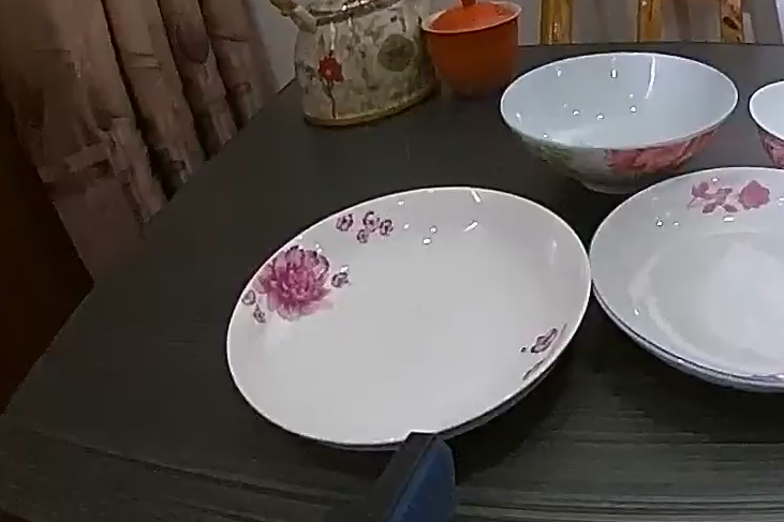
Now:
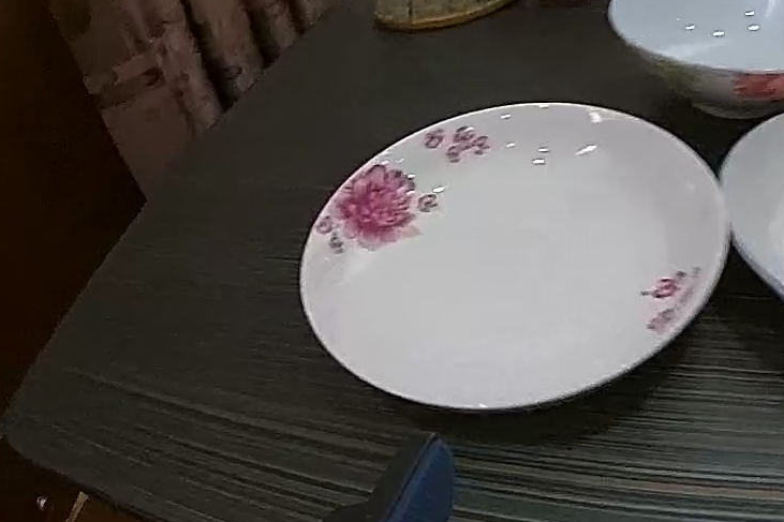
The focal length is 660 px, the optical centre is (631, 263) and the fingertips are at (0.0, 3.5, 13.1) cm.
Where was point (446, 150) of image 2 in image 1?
[356, 232]
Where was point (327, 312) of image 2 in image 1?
[251, 374]
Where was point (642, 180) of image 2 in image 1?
[522, 251]
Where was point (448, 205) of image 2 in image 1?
[357, 280]
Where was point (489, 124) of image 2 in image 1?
[392, 208]
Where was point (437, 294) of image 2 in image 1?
[344, 357]
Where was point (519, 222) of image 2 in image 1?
[417, 293]
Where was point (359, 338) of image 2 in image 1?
[279, 394]
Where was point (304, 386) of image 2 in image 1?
[231, 438]
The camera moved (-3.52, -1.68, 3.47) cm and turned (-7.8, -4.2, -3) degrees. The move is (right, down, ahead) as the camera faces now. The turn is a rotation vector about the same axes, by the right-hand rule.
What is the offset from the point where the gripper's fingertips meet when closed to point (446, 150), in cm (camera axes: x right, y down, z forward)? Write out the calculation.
In image 1: (356, 232)
Lens distortion: too large to triangulate
Depth ≈ 34.5 cm
Right of the camera ≈ -10.0 cm
Down from the camera ≈ -6.2 cm
Offset = (right, down, depth) - fingertips = (-10.0, -6.2, 34.5) - (0.0, 3.5, 13.1) = (-10.0, -9.7, 21.4) cm
Between the fingers? no
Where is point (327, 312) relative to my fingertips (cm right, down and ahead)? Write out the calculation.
In image 1: (251, 374)
Lens distortion: too large to triangulate
Depth ≈ 25.9 cm
Right of the camera ≈ -12.9 cm
Down from the camera ≈ 2.1 cm
Offset = (right, down, depth) - fingertips = (-12.9, 2.1, 25.9) - (0.0, 3.5, 13.1) = (-12.9, -1.4, 12.8) cm
Between the fingers? no
